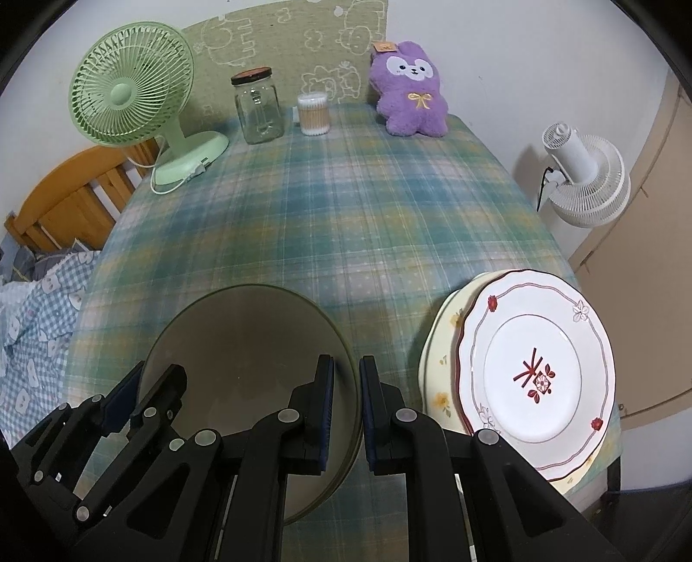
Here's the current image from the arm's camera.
I'd like the distance from the camera to the spot at pixel x=187, y=181. Write numbers in words. -> thirty-seven centimetres
In terms of depth, which comes first from the camera: the spot at pixel x=560, y=299 or the spot at pixel x=325, y=336? -> the spot at pixel x=325, y=336
Does the spot at pixel x=530, y=457 or the spot at pixel x=229, y=219 sit farther from the camera? -> the spot at pixel x=229, y=219
If I'm looking through this camera, how far away is the spot at pixel x=509, y=313? Write numbers in words. -> nineteen centimetres
Looking at this photo, what's the depth of the spot at pixel x=341, y=351? Write numbers in words. -> twelve centimetres
Judging from the image, how far is the spot at pixel x=187, y=181 from the spot at pixel x=325, y=336? Write numbers in words. -> forty-two centimetres
